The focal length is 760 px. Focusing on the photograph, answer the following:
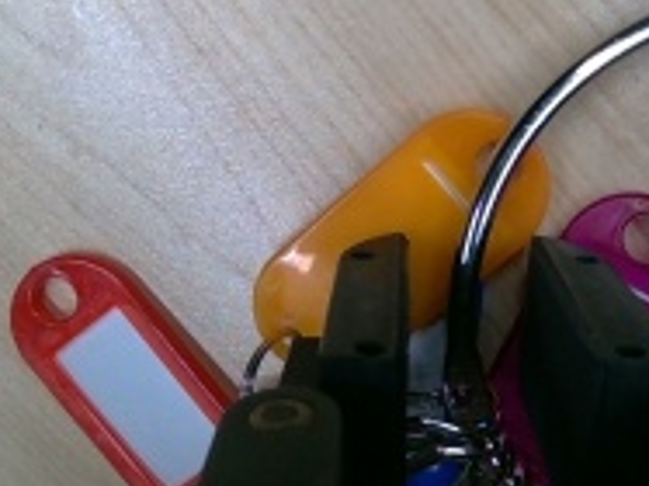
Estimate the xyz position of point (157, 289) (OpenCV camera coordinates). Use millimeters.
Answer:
(-25, 7, 120)

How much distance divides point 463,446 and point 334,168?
4.3 cm

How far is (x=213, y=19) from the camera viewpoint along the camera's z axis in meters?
0.109

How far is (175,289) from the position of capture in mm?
119

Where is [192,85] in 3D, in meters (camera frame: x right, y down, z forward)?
(-0.018, -0.022, 0.111)

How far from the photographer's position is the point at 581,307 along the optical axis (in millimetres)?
76

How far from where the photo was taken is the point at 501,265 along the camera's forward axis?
10.2cm

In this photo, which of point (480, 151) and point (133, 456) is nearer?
point (480, 151)

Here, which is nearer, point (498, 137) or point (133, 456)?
point (498, 137)

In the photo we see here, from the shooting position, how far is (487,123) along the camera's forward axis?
0.103 m

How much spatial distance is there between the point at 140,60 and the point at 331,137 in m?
0.029

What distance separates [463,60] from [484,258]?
0.028 meters

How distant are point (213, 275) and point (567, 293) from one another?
5.8 centimetres

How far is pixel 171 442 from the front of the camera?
0.400 ft

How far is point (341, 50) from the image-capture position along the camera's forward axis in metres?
0.107

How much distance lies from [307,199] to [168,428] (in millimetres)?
43

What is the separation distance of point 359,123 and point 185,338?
43 millimetres

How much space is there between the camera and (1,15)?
113mm

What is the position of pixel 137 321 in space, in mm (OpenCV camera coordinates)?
(-28, 12, 118)

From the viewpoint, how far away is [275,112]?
11.0 centimetres
